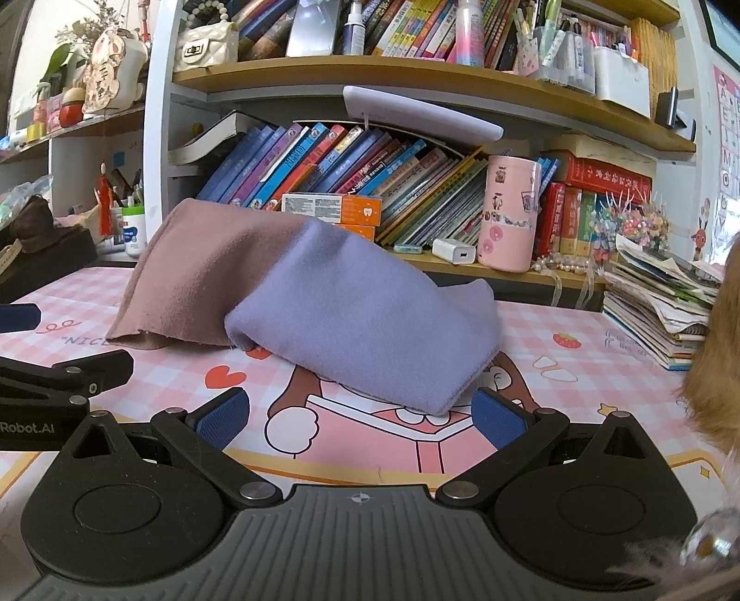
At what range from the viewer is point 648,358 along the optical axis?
1.007 ft

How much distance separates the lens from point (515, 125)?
0.518 metres

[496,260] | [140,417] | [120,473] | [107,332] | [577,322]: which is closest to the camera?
[120,473]

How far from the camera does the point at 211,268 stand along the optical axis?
26.6 centimetres

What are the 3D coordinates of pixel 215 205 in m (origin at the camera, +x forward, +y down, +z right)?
(0.346, -0.112, -0.156)

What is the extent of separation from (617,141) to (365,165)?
47.1 centimetres

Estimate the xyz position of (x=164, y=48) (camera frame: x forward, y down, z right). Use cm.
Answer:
(36.7, -41.3, -30.6)

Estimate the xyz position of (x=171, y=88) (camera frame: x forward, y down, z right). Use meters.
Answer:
(0.412, -0.351, -0.298)

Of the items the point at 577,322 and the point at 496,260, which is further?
the point at 496,260

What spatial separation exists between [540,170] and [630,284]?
204 millimetres

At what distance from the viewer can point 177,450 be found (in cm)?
6.5

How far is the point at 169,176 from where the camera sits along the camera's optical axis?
472 mm

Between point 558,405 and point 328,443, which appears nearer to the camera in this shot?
point 328,443

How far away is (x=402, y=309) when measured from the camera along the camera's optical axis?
26.2 cm

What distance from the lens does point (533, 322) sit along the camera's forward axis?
392 millimetres

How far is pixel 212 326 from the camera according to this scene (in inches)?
11.08

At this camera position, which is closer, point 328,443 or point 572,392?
point 328,443

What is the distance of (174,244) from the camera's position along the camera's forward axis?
317mm

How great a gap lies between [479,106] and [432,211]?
20.7cm

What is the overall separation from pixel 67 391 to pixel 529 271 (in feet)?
1.743

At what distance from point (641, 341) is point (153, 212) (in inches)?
29.01

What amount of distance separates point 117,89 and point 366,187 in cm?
47.0

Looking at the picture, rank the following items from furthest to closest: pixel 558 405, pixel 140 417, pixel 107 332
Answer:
pixel 107 332
pixel 558 405
pixel 140 417
